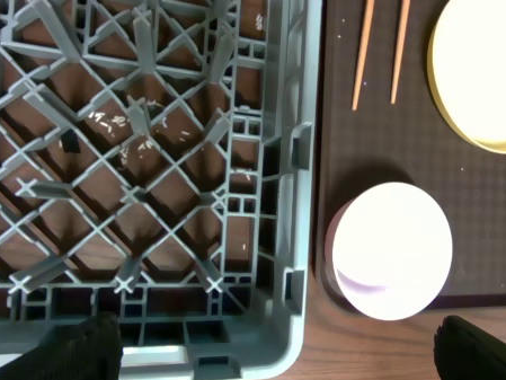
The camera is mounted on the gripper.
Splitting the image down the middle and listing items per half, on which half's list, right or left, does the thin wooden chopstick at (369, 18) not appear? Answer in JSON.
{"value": "left"}
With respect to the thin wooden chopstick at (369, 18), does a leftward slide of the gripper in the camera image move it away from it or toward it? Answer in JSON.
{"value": "away from it"}
